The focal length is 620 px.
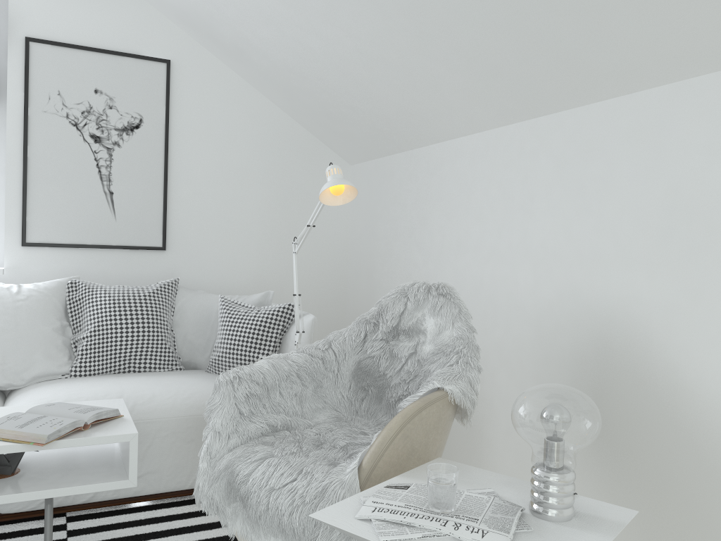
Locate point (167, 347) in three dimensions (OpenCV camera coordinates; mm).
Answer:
(-929, 371, 3002)

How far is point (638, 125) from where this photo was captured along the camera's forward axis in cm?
205

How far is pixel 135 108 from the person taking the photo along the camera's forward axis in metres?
3.45

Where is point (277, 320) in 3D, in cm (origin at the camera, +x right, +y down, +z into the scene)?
(-39, 24, 292)

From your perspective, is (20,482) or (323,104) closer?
(20,482)

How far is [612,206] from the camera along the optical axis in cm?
214

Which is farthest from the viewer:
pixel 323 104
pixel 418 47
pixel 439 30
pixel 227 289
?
pixel 227 289

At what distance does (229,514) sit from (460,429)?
55.5 inches

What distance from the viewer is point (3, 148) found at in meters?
3.30

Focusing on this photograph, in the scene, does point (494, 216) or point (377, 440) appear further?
point (494, 216)

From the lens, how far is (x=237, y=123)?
146 inches

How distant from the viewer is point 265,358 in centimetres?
212

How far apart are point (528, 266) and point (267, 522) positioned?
143 centimetres

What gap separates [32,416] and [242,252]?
6.60ft

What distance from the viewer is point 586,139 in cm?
225

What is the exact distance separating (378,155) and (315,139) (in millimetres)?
496

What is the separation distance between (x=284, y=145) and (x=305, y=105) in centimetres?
35

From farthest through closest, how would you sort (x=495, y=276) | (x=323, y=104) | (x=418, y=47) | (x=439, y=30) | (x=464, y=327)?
(x=323, y=104) > (x=495, y=276) > (x=418, y=47) > (x=439, y=30) > (x=464, y=327)

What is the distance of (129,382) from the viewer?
107 inches

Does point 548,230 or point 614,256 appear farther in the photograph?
point 548,230

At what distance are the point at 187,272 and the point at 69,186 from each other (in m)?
0.77

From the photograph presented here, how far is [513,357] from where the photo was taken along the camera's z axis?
2.59 meters

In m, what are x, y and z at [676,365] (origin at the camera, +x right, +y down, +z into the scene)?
(0.97, 0.29, 1.91)
